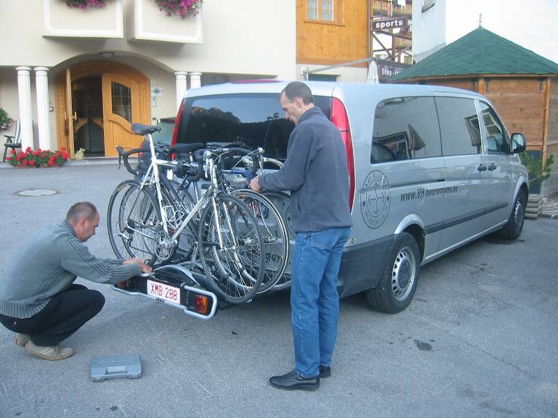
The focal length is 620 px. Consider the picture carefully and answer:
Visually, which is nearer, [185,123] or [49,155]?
[185,123]

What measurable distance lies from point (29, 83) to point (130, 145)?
11.4 ft

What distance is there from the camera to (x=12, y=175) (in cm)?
1305

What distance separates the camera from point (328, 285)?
392cm

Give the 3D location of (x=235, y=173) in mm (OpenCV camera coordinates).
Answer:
(-325, -262, 4586)

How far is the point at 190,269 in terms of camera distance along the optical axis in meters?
4.67

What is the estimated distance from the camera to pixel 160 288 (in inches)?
171

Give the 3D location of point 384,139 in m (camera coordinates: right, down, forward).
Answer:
(0.81, -0.53, 4.74)

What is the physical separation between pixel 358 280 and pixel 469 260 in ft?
10.1

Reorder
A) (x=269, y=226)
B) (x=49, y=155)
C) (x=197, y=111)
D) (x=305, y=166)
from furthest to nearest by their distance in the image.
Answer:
(x=49, y=155) → (x=197, y=111) → (x=269, y=226) → (x=305, y=166)

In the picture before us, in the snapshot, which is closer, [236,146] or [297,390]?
[297,390]

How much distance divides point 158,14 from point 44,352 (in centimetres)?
1223

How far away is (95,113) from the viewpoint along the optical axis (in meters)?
18.7

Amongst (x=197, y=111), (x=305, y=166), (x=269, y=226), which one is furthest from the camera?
(x=197, y=111)

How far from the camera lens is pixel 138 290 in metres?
4.52

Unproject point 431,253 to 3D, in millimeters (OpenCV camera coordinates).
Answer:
(1420, 419, 5738)

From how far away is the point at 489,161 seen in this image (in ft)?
21.8

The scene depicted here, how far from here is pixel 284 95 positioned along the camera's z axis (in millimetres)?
3838

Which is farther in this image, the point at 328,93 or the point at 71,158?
the point at 71,158

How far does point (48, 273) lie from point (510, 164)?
544 centimetres

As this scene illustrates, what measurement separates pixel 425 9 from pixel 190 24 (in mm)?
6488

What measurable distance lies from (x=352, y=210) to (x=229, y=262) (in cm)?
95

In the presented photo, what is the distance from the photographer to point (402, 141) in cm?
500
